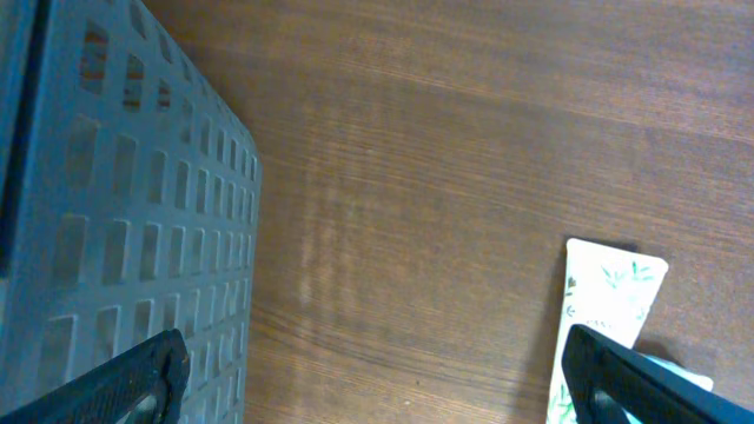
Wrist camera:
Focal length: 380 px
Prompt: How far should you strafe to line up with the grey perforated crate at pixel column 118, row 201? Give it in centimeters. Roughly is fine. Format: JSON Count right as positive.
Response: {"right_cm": -11}

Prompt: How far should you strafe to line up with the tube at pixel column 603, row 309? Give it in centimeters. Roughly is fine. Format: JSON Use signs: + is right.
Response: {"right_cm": 19}

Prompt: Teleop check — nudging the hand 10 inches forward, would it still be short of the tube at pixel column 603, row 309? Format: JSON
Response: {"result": false}

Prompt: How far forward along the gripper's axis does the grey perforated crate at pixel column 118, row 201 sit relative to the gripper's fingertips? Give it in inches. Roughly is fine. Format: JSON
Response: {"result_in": 3}

